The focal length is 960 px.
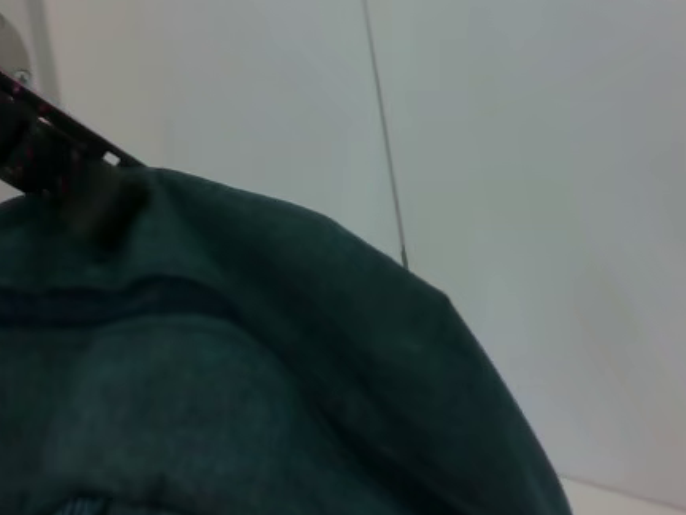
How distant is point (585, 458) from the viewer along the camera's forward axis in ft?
2.00

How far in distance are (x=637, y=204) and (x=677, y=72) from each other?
0.08 meters

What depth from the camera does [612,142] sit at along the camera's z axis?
54.2cm

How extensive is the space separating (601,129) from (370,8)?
229mm

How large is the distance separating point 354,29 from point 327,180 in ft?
0.43

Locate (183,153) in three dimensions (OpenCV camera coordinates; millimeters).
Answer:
(-167, -109, 1013)

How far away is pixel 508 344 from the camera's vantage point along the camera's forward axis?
64.7 cm

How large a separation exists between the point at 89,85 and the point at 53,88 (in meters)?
0.16

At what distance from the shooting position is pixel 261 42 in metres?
0.84

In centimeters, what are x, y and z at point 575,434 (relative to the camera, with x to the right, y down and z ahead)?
(14.8, 11.3, 61.3)

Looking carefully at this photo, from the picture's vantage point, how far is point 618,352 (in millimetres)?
569

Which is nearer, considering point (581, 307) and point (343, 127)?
point (581, 307)

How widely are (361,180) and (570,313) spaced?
225 mm

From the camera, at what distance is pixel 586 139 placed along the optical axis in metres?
0.56

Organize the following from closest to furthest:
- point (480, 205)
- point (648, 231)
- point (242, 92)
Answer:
point (648, 231) < point (480, 205) < point (242, 92)

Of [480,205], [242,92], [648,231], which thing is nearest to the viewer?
[648,231]

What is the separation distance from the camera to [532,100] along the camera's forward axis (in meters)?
0.59

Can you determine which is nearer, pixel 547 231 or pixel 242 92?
pixel 547 231

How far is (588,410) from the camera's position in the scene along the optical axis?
600 mm

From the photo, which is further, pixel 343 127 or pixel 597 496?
pixel 343 127

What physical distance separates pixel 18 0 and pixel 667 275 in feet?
3.60

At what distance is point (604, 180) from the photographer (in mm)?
552

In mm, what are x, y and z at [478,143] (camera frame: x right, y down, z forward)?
(90, -75, 633)
